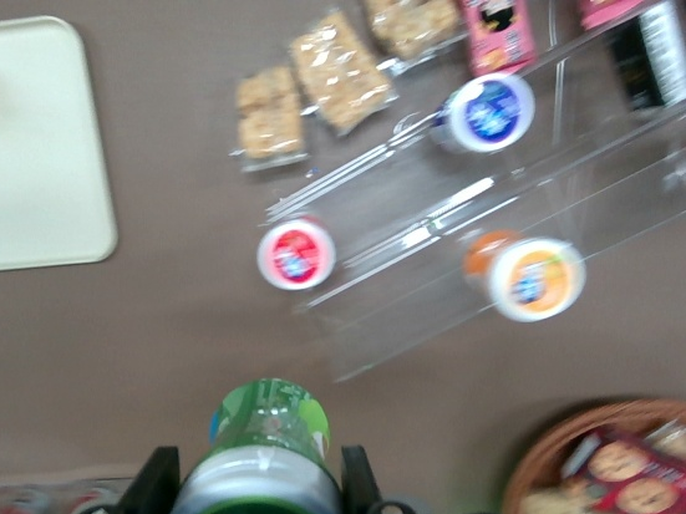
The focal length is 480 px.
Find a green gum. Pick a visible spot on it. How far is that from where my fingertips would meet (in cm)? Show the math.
Where the fingertips would meet: at (262, 464), depth ≈ 15.5 cm
Green gum: at (259, 492), depth ≈ 12.7 cm
Ahead = object depth - fingertip depth = 12.7 - 15.5 = -2.8 cm
Right of the fingertips ≈ 0.1 cm
Down from the fingertips ≈ -0.2 cm
Straight-line distance = √(ahead² + right² + down²) = √((-2.8)² + 0.1² + (-0.2)²) = 2.8 cm
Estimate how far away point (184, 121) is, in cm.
53.0
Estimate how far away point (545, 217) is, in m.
0.528
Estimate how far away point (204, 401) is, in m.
0.609
